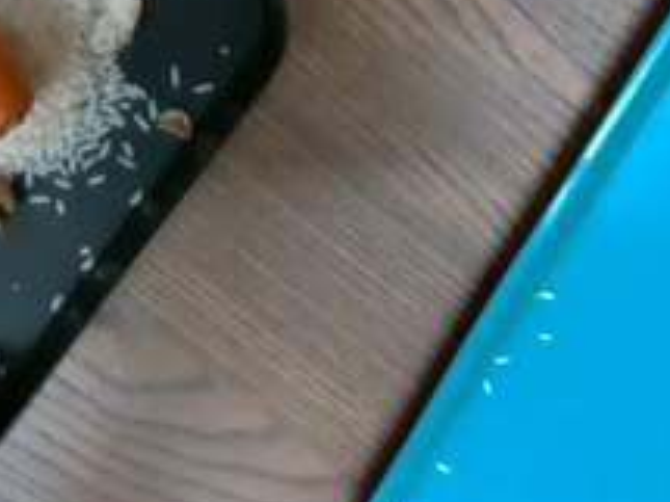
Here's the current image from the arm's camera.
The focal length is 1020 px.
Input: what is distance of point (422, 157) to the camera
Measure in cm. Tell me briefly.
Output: 33.1 centimetres.
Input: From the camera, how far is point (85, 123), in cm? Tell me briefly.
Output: Somewhere near 32.4 centimetres.
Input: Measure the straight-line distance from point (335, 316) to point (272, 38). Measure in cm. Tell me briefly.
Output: 9.5 centimetres
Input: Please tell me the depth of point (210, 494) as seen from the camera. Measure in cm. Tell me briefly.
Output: It's 36.7 centimetres away.
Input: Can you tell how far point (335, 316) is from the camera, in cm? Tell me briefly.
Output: Approximately 34.7 centimetres.
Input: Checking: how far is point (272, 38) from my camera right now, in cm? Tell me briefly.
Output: The camera is 31.7 centimetres from point (272, 38).
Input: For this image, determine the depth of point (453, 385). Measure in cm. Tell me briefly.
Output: Roughly 34.6 centimetres.
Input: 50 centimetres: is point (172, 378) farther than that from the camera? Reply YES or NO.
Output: NO
